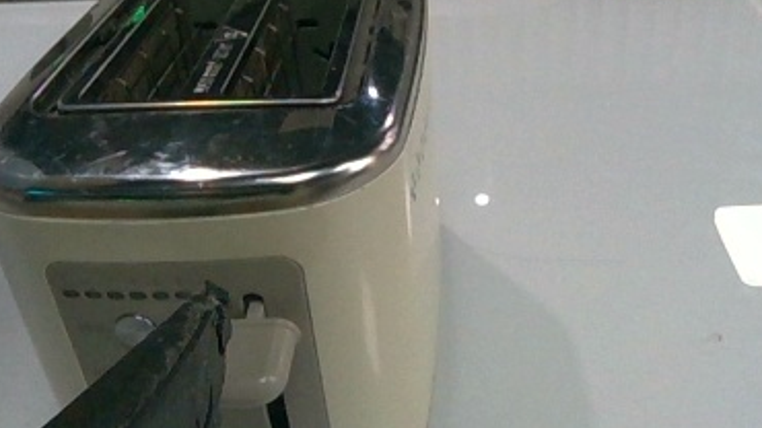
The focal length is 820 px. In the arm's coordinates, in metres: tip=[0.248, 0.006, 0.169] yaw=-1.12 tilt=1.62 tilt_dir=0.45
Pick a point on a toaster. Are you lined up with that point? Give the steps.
Toaster: at (221, 132)
Spot straight below the gripper: below the image
Offset right in the image ≈ -0.091 m
Offset up in the image ≈ 0.157 m
Image right, in the arm's axes = (cos(yaw), sin(yaw)) = (cos(-1.12), sin(-1.12)) = (0.436, -0.900)
Image up, in the arm's axes = (-sin(yaw), cos(yaw)) = (0.900, 0.436)
Move = offset right · image right + offset up · image up = -0.091 · (0.436, -0.900) + 0.157 · (0.900, 0.436) = (0.102, 0.150) m
Goal = tip + move = (0.248, 0.006) + (0.102, 0.150) = (0.350, 0.156) m
Length of the move = √(0.102² + 0.150²) = 0.181 m
Lined up (within 0.02 m)? 0.181 ≥ 0.02, so no
